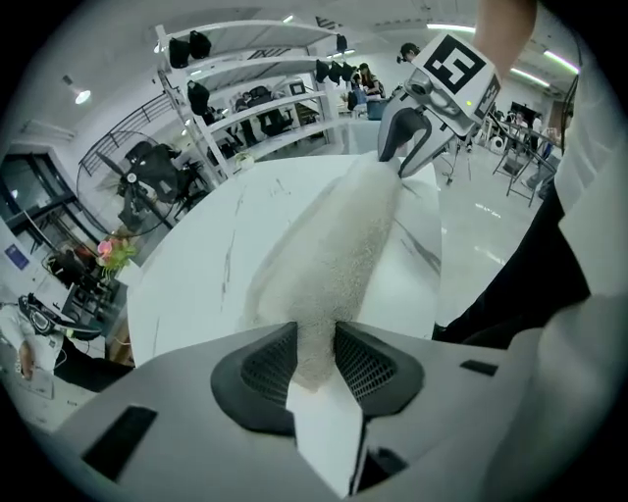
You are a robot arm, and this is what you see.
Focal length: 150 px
<question>Between the surface at (329, 261) and the surface at (211, 302), what's closest to the camera?</question>
<answer>surface at (329, 261)</answer>
<question>Where along the depth axis is the surface at (258, 128), counting from the camera (inches)?</question>
<answer>79.8</answer>
<question>What is the range offset of the surface at (181, 229) behind the surface at (395, 177) (inches)?</question>
<answer>6.9</answer>
<question>In three-dimensional space, how far apart are the surface at (395, 177) and the surface at (181, 229) (inches)?</question>
<answer>22.4</answer>
<question>Is it the case that the surface at (437, 296) lies farther from the camera than the surface at (217, 222)? Return a boolean.</question>
<answer>false</answer>
<question>Distance from the surface at (329, 261) to the surface at (437, 296) (inches)?</question>
<answer>4.7</answer>
<question>How far does the surface at (258, 128) sit from the surface at (211, 302) (inches)?</question>
<answer>117.0</answer>
